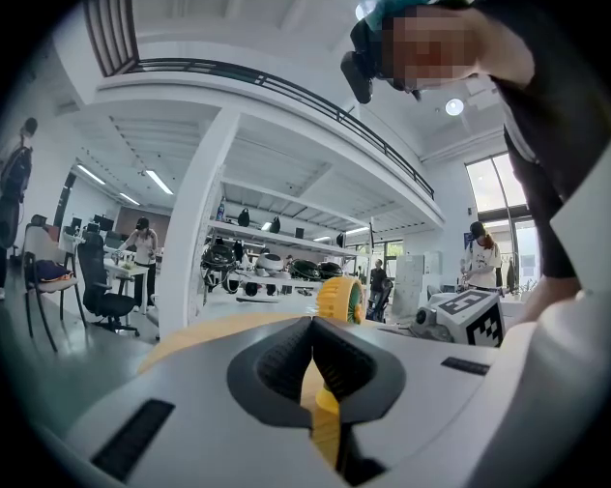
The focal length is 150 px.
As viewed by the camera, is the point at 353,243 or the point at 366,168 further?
the point at 353,243

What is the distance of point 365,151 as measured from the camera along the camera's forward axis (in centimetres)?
186.7

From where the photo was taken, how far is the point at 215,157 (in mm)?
1082

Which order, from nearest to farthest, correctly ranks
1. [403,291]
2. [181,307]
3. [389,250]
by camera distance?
[181,307]
[403,291]
[389,250]

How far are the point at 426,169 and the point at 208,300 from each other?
669.8cm

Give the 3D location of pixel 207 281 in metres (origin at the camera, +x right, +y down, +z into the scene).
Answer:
(-0.766, 0.295, 1.002)

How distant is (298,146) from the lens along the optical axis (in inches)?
66.34

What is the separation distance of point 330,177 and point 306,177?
1.502 ft

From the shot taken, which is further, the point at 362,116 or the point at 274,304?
the point at 362,116

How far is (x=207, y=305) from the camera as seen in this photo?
4.505ft

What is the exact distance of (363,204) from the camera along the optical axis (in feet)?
11.42

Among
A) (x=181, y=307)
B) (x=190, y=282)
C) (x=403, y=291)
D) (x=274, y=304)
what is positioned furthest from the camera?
(x=403, y=291)

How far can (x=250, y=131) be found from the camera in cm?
171.5

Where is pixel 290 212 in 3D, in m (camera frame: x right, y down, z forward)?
(-0.203, -0.432, 1.939)

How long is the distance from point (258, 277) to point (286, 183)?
239.5cm

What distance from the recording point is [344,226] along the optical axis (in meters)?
2.22

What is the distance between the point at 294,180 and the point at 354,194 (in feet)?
4.52

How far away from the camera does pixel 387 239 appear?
501.9 centimetres

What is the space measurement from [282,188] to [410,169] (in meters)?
3.41

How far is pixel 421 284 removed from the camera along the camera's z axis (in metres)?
3.38

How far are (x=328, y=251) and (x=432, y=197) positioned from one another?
170.50 inches

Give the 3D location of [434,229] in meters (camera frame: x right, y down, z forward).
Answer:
(3.888, -0.436, 3.524)

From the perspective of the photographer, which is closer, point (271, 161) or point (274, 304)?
point (274, 304)
